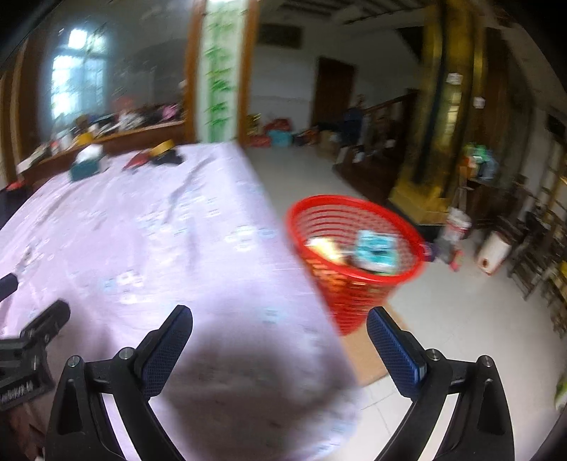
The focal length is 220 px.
Which of these two is further from the camera: the bench seen at column 142, row 231, pixel column 448, row 289? -> Pixel column 448, row 289 is further away.
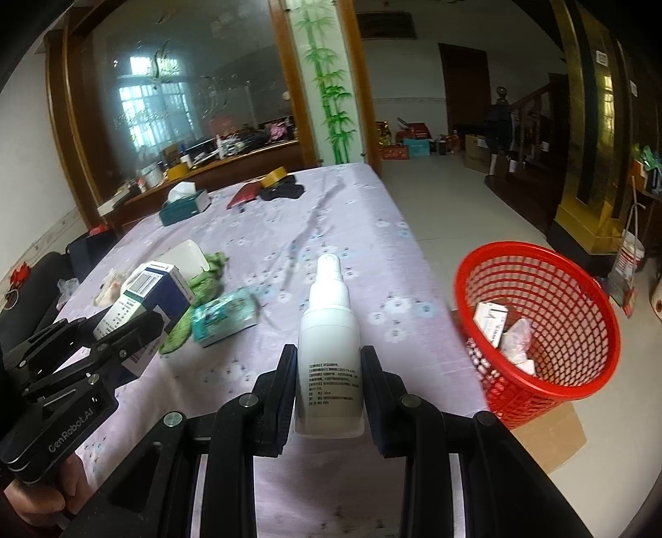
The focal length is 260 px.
Which of these two is further from the camera: the white spray bottle seen at column 329, row 331, the teal packet seen at column 224, row 317? -> The teal packet is further away.
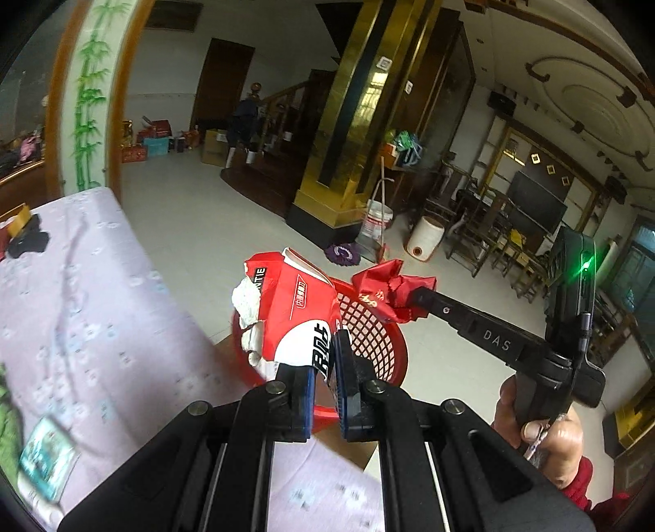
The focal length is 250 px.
Which of these two is further from the camera: pixel column 365, row 177, the carton seen at column 294, row 311? -> Pixel column 365, row 177 is further away.
